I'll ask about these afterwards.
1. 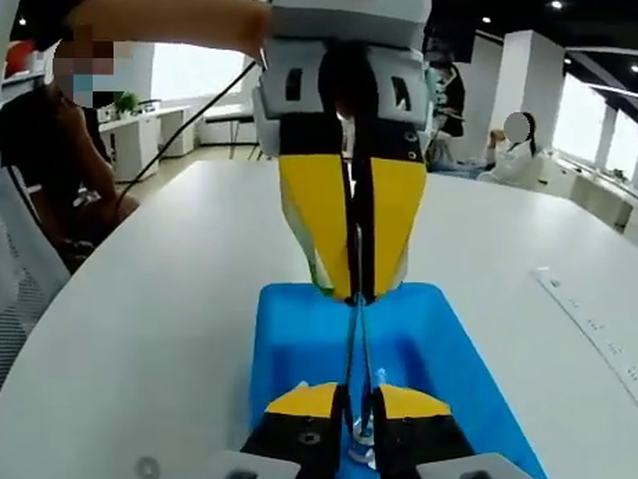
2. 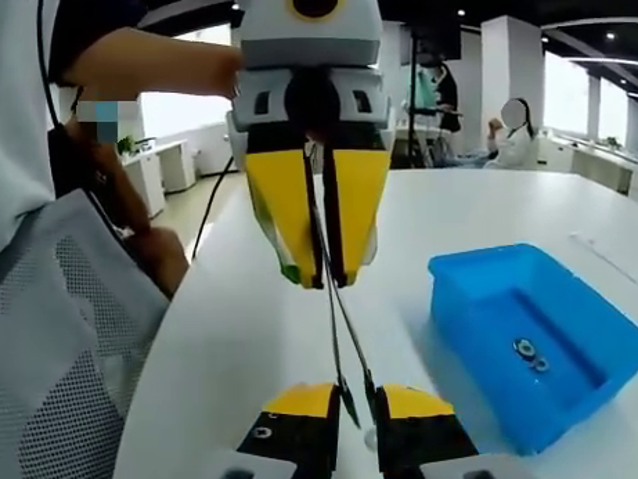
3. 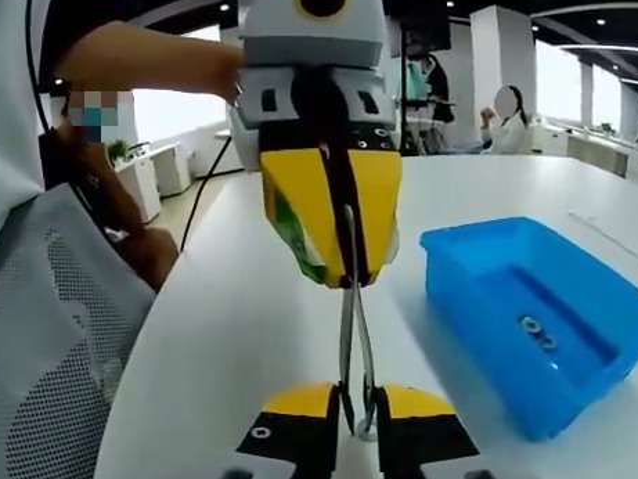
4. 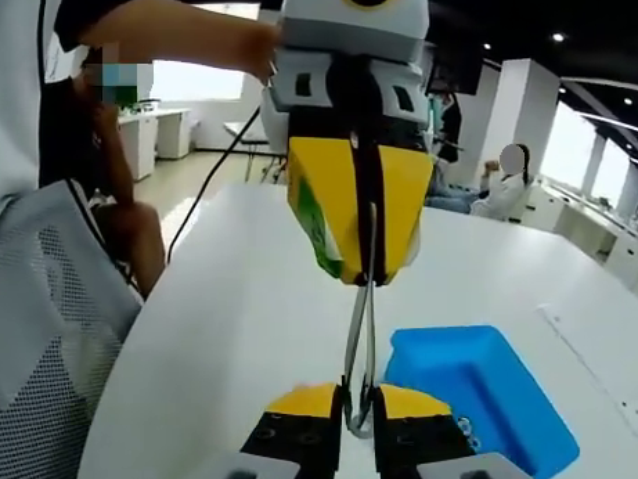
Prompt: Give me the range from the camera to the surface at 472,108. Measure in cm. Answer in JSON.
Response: {"result_cm": 375.4}

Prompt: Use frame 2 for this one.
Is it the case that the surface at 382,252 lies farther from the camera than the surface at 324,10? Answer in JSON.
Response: {"result": true}

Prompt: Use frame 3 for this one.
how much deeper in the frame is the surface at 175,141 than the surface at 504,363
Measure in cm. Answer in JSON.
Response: {"result_cm": 387.9}

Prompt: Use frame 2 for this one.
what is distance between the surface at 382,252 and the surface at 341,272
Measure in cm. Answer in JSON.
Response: {"result_cm": 26.5}

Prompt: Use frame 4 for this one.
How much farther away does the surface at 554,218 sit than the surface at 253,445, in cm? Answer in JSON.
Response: {"result_cm": 226.0}

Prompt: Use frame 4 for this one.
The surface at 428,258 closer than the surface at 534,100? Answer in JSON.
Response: {"result": true}

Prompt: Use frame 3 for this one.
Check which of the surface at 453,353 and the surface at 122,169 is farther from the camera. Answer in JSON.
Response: {"result": "surface at 122,169"}

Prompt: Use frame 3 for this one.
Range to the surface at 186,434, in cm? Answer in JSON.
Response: {"result_cm": 13.3}

